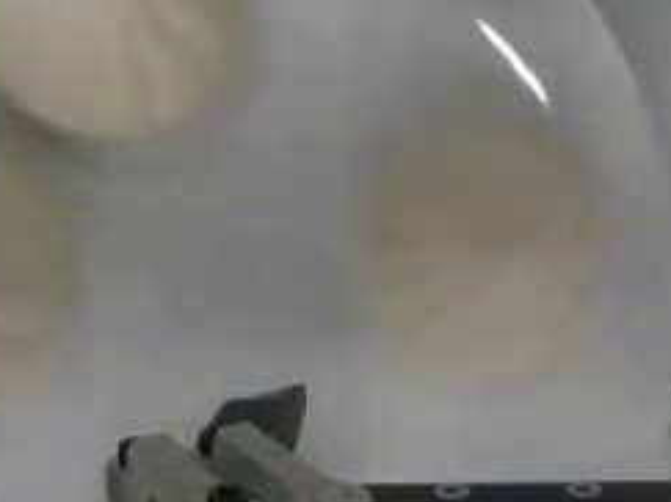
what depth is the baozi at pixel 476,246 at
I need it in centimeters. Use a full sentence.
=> From where the picture was taken, the baozi at pixel 476,246 is about 30.3 cm away.
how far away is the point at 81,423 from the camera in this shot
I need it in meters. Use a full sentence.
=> The depth of the point at 81,423 is 0.283 m.
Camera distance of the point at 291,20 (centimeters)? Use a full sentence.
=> The estimated depth of the point at 291,20 from the camera is 28.7 cm.
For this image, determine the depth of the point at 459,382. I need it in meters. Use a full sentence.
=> The estimated depth of the point at 459,382 from the camera is 0.305 m.
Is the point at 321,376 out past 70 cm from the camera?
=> No.
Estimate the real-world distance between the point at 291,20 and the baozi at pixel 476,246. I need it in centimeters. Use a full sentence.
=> Going straight from the point at 291,20 to the baozi at pixel 476,246 covers 9.5 cm.
